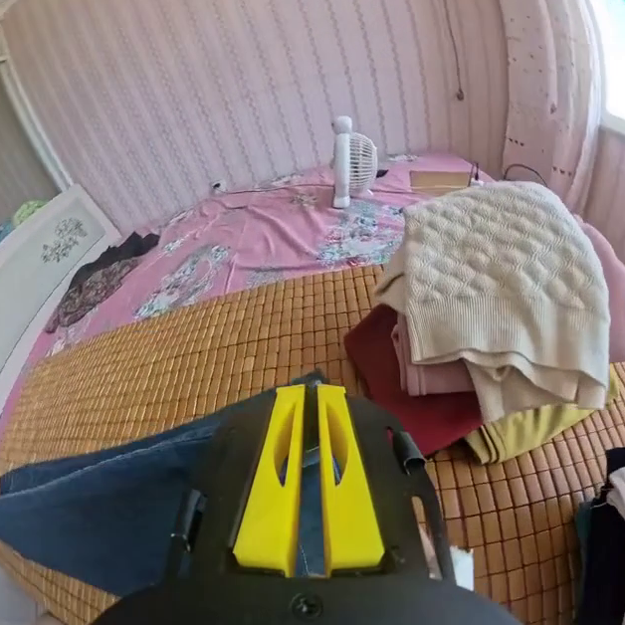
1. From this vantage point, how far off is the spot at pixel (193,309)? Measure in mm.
732 millimeters
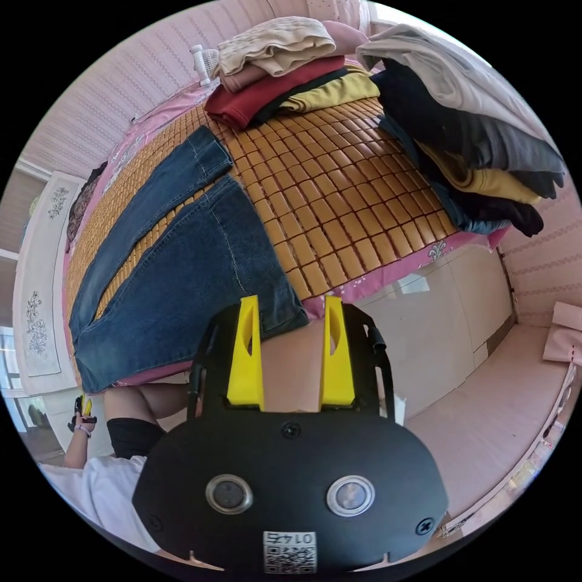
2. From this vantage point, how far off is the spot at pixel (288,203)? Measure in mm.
216 millimeters
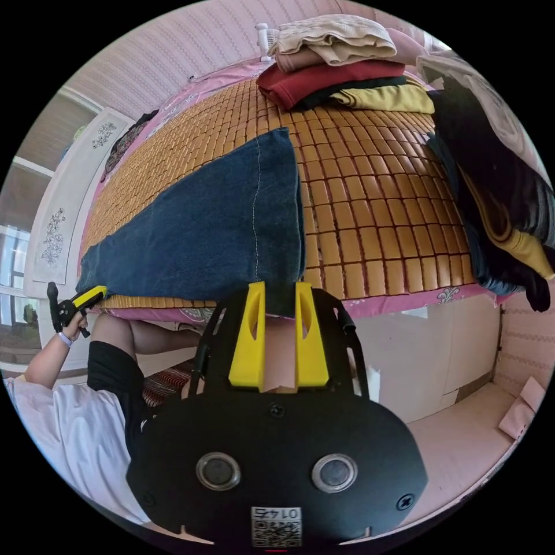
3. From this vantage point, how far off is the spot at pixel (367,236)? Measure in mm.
165 millimeters
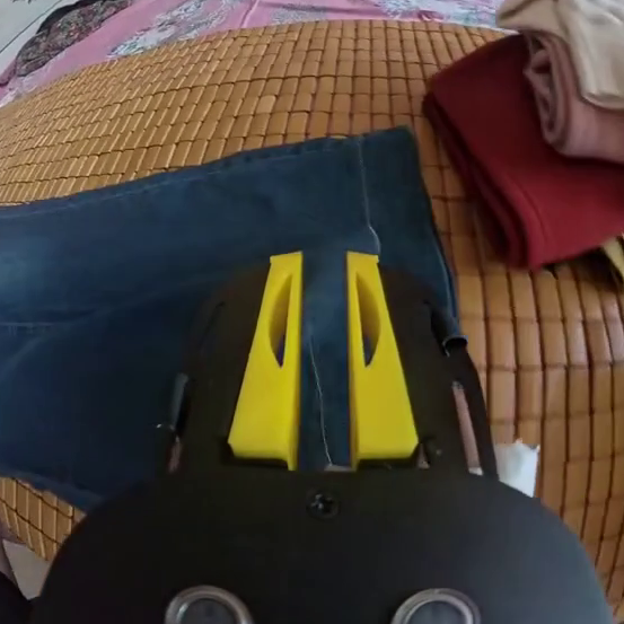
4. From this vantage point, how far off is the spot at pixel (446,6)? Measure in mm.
381 millimeters
